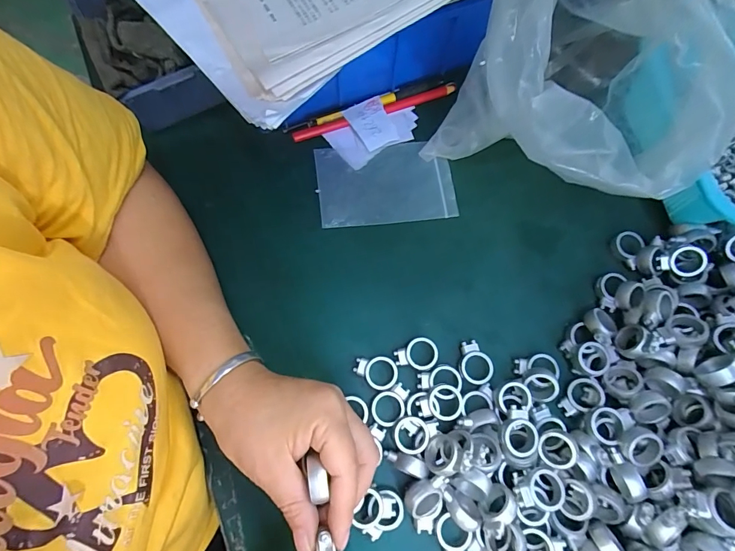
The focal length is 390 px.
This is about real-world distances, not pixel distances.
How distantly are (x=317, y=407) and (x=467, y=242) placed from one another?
0.20 meters

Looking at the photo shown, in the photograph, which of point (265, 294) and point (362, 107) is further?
point (362, 107)

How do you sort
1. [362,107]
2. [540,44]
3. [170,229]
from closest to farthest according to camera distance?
[540,44]
[170,229]
[362,107]

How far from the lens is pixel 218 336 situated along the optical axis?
0.822ft

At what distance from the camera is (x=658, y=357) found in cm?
29.1

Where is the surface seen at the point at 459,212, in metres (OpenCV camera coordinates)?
(0.084, -0.057, 0.353)

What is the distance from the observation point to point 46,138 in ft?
0.62

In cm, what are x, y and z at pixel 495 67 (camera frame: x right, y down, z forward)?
(8.3, -13.5, 25.1)

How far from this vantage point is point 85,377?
18.5cm

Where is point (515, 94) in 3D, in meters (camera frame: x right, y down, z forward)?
(0.089, -0.109, 0.233)

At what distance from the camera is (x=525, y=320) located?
1.075 ft

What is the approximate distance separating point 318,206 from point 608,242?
262 mm

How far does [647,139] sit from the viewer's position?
28.8 cm

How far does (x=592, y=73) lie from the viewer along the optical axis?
340 millimetres

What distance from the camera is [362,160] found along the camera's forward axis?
0.36 metres

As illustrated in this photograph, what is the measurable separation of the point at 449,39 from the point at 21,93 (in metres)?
0.31

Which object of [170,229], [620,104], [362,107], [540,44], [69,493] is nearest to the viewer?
[69,493]

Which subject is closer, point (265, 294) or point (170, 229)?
point (170, 229)

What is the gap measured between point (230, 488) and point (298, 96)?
283 millimetres

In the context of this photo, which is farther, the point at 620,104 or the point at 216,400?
the point at 620,104

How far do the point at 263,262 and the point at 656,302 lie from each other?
1.050 feet

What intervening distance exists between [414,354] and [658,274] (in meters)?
0.22

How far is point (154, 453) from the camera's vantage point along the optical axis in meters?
0.22
